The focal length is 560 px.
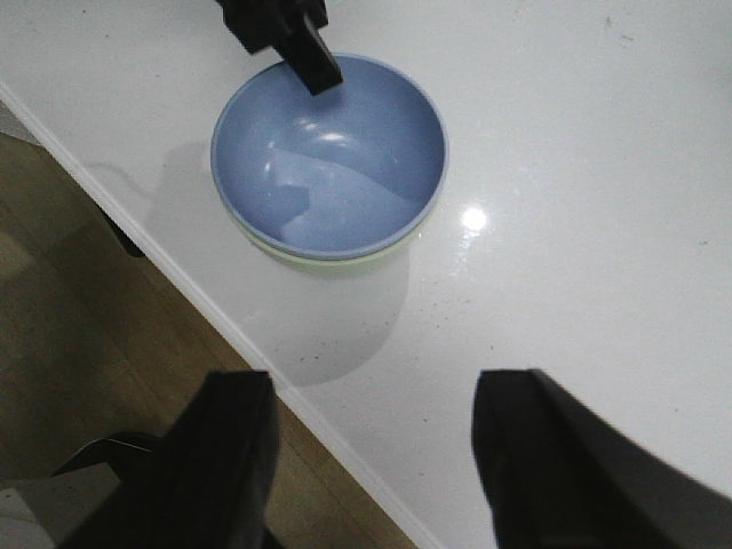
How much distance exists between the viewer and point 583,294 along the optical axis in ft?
1.190

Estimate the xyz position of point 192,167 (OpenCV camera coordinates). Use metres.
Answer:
(-0.119, -0.066, 0.397)

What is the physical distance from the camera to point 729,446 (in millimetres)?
323

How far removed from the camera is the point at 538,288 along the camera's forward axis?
0.363 m

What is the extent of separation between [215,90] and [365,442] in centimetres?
28.1

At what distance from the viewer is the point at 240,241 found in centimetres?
37.2

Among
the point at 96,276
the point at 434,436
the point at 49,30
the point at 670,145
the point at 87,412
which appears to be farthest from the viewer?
the point at 96,276

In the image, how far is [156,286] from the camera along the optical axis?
126.1cm

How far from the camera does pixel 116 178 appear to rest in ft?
1.282

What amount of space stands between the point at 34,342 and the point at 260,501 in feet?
4.293

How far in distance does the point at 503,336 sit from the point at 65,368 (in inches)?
43.53

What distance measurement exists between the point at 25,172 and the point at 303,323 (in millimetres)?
1329

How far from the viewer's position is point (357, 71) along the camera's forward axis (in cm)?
34.8

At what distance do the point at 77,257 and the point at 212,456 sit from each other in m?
1.362

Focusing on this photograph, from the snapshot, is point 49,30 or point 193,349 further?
point 193,349

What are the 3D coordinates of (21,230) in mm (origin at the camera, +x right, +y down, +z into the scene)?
(-792, -72, 1320)

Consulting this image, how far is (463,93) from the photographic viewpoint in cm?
43.9

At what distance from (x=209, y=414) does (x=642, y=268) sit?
0.352 metres

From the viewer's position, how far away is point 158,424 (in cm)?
113.7

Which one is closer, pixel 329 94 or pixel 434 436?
pixel 434 436

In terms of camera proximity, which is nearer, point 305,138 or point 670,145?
point 305,138

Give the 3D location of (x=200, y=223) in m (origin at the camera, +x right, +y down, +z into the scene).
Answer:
(-0.108, -0.025, 0.377)

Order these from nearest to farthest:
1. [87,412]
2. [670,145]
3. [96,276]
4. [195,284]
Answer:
[195,284] < [670,145] < [87,412] < [96,276]
